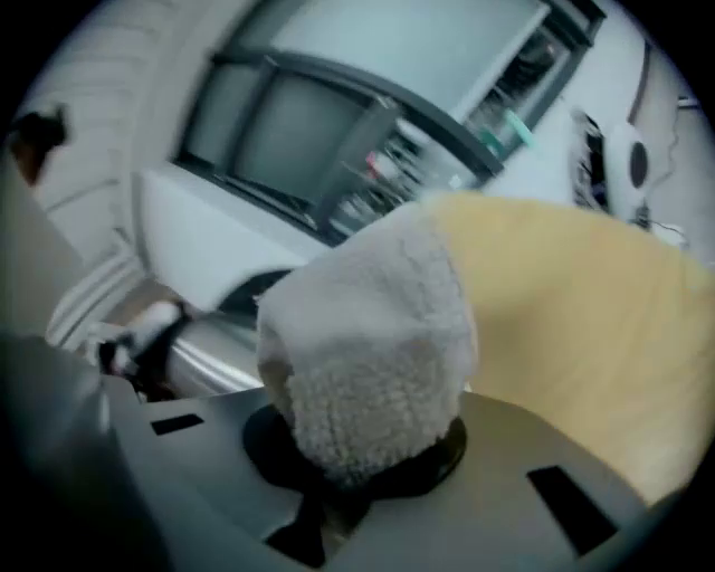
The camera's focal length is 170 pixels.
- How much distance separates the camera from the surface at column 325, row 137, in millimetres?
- 849 millimetres.
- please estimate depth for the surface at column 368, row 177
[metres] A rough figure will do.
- 0.86 metres.
